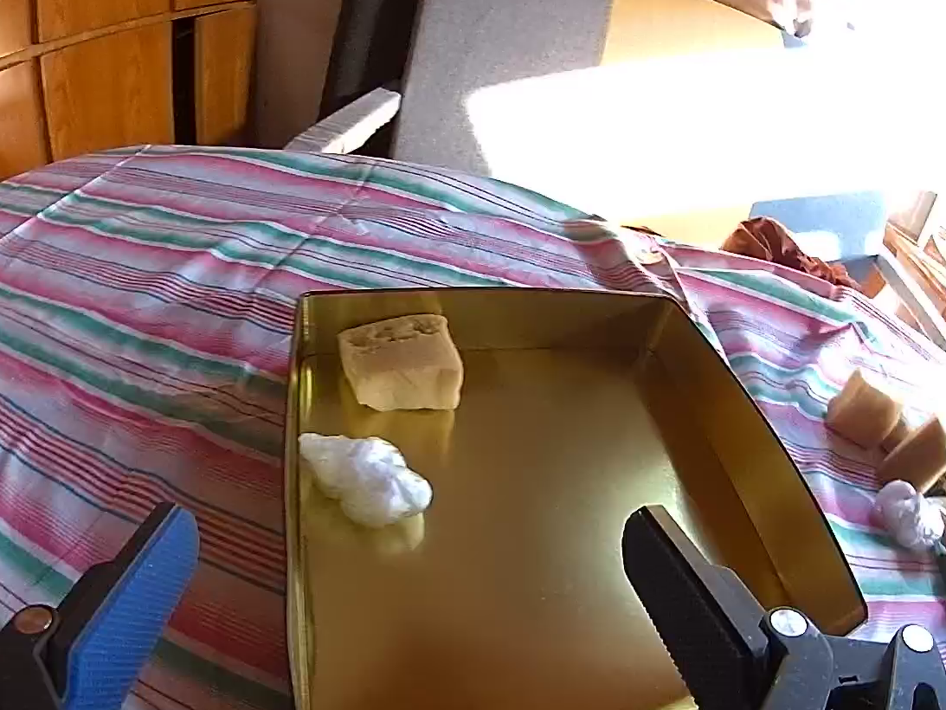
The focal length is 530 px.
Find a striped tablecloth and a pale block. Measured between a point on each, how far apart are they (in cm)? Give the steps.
Striped tablecloth: pixel (84, 300), depth ≈ 38.1 cm
Pale block: pixel (404, 365), depth ≈ 31.0 cm
Difference in the image plane ≈ 27.1 cm
Depth difference = 38.1 - 31.0 = 7.1 cm
Straight-line distance = sqrt(difference in the image plane^2 + depth difference^2) = sqrt(27.1^2 + 7.1^2) = 28.0 cm
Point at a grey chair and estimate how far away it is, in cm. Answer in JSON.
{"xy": [508, 32], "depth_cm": 89.7}
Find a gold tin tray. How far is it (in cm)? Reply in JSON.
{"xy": [742, 432], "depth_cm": 29.3}
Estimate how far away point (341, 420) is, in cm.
31.8
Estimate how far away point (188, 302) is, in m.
0.393
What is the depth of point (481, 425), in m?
0.326
